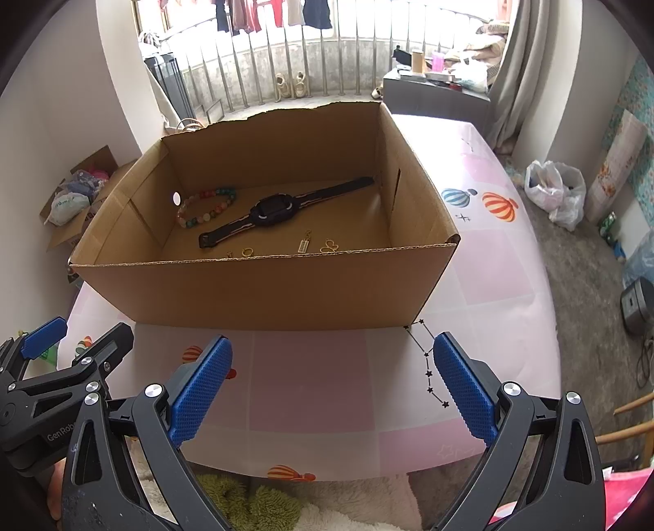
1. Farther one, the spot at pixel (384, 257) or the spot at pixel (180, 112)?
the spot at pixel (180, 112)
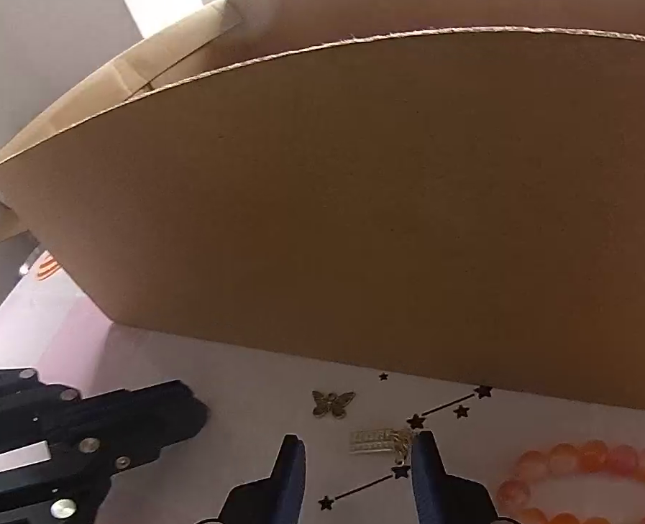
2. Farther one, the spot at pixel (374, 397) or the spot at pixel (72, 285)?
the spot at pixel (72, 285)
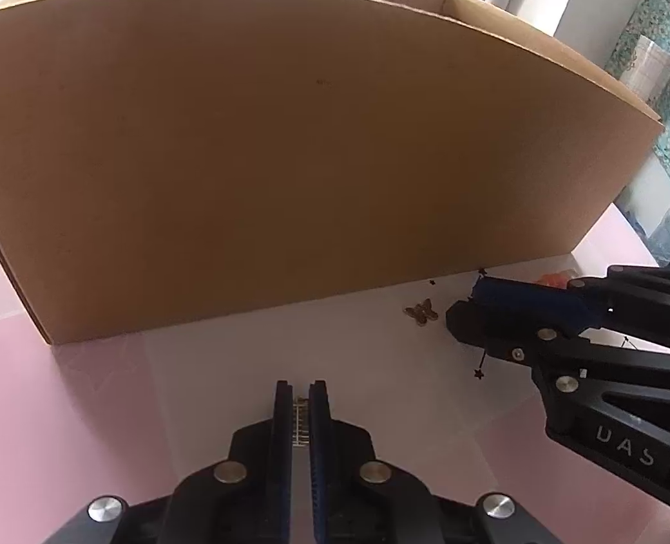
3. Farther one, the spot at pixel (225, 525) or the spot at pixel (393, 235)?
the spot at pixel (393, 235)
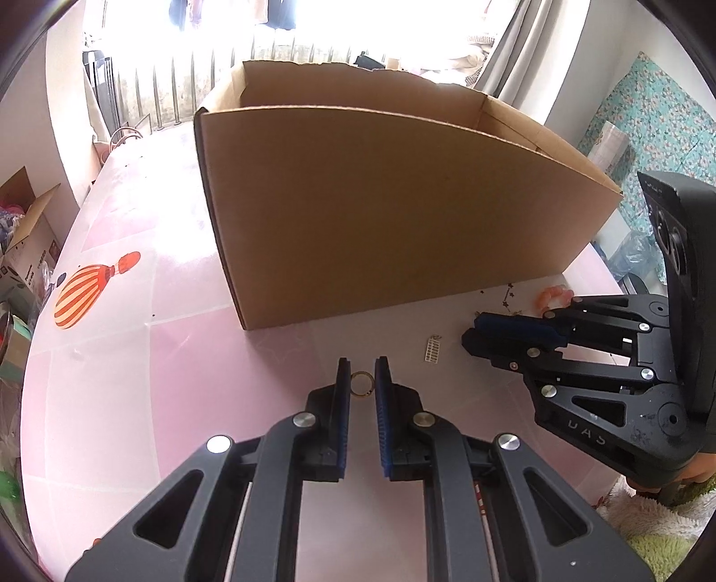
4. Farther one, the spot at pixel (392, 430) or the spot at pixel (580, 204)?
the spot at pixel (580, 204)
